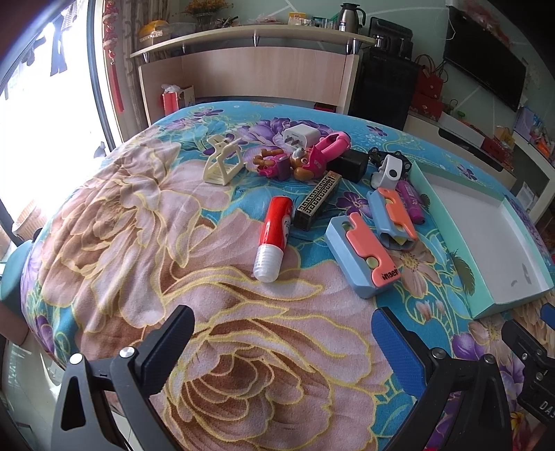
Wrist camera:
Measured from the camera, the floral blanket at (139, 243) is 16.7 cm away.
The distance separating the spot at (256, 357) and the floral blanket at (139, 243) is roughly 14.5 cm.
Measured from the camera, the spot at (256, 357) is 12.1 cm away.
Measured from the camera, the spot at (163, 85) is 93.8 cm away.
